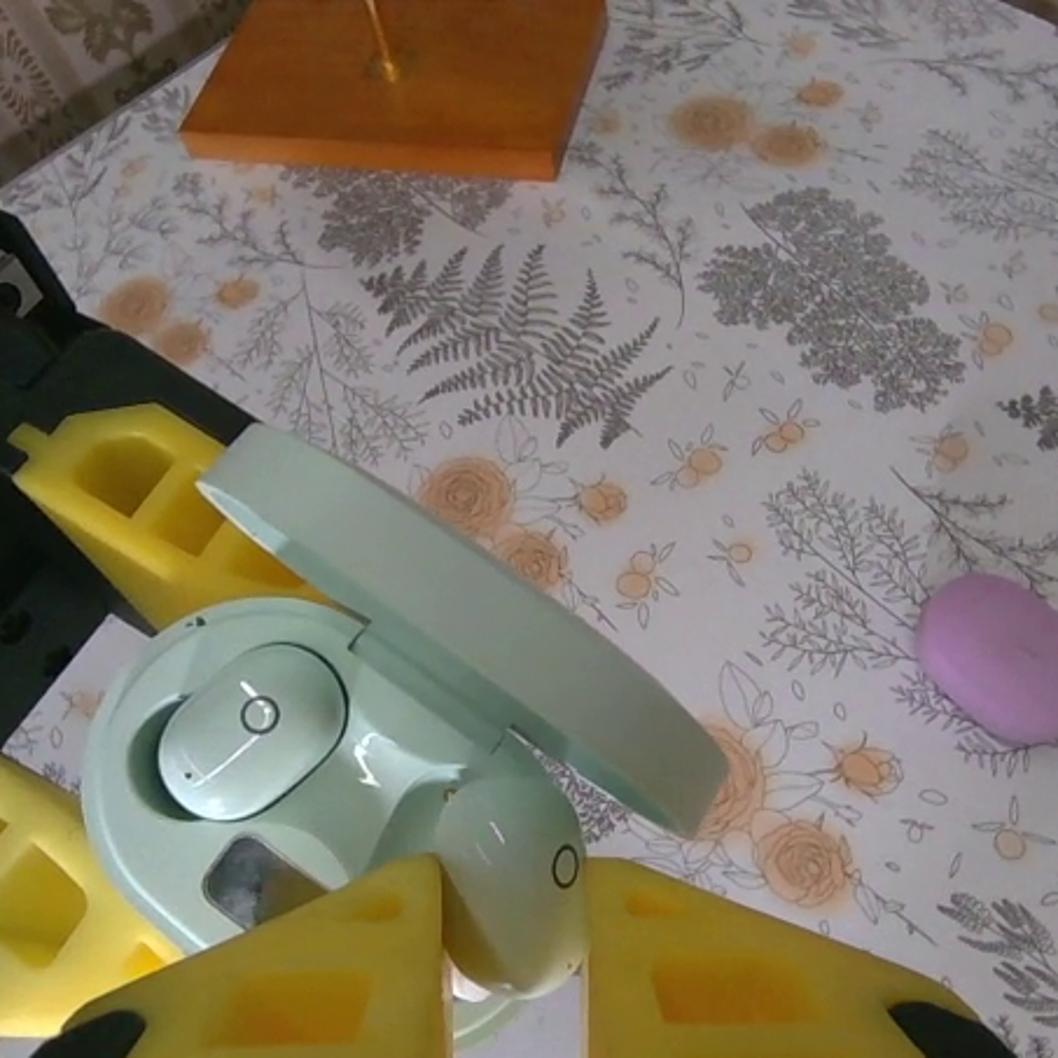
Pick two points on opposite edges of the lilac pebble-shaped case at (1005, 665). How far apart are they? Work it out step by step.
Physical size ≈ 4.5 cm
Edges: (965, 714), (1054, 608)
Apparent size = sqrt((1054 - 965)^2 + (714 - 608)^2) = 138 px
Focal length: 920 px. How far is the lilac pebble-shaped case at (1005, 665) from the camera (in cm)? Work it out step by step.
Distance = focal length * physical size / apparent size = 920 * 4.5 / 138 = 30.0 cm
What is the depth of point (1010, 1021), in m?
0.270
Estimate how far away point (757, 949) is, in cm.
7.2
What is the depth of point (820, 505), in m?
0.354
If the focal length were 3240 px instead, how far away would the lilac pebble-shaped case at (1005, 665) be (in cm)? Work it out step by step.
Distance = focal length * physical size / apparent size = 3240 * 4.5 / 138 = 105.7 cm
